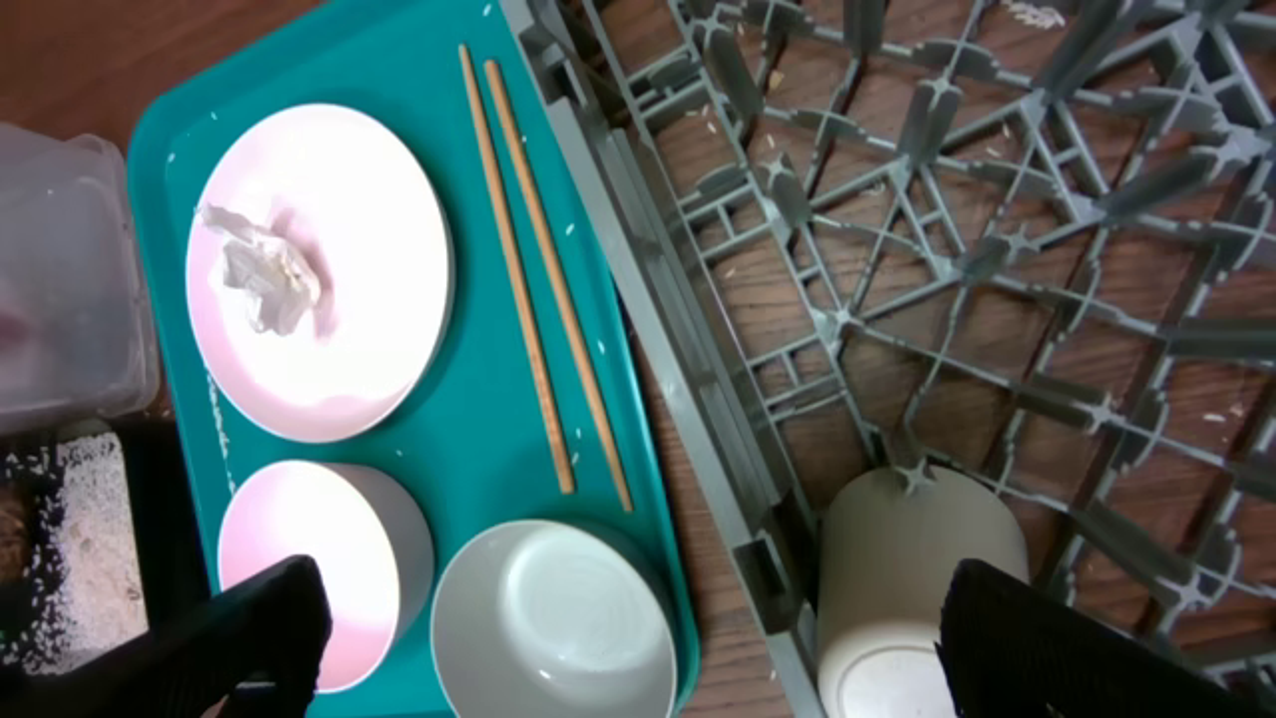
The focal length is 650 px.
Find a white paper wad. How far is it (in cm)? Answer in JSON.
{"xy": [260, 270], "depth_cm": 38.3}
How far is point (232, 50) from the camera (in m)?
0.40
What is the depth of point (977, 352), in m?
0.27
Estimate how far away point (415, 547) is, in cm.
33.9
